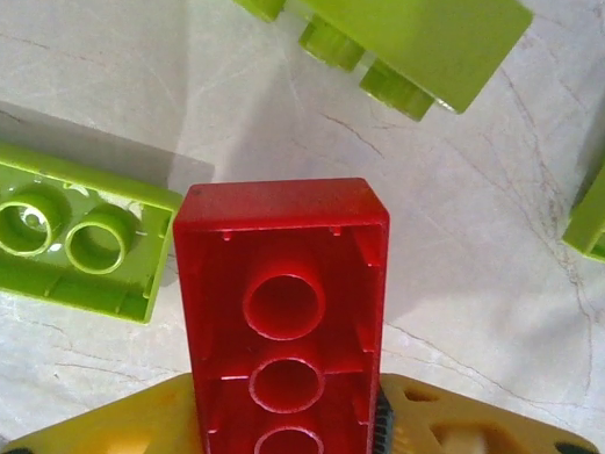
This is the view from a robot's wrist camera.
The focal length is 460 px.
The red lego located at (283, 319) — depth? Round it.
about 3in
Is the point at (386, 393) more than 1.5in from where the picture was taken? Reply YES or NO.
YES
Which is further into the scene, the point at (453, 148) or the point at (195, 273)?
the point at (453, 148)
